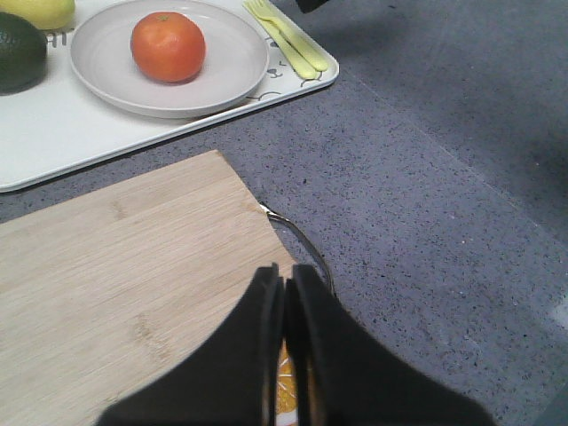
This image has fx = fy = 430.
**Find the distance between point (x=14, y=272) and the camera. A rough figure will do.**
29 cm

**Point (x=5, y=328) or point (x=201, y=21), farther from camera?**
point (x=201, y=21)

**What is the distance between the camera and point (x=183, y=259)? A rough figure will do.**
31 cm

**what is distance between point (x=332, y=65) and point (x=40, y=163)
A rough figure will do.**
32 cm

**In this picture, how far from the camera is point (x=397, y=182)? A rough figure will do.**
41 cm

**What's the z-distance of point (x=332, y=65) from the camera? A rough figure will do.**
51 cm

**i need the depth for point (x=40, y=163)
A rough figure will do.**
37 cm

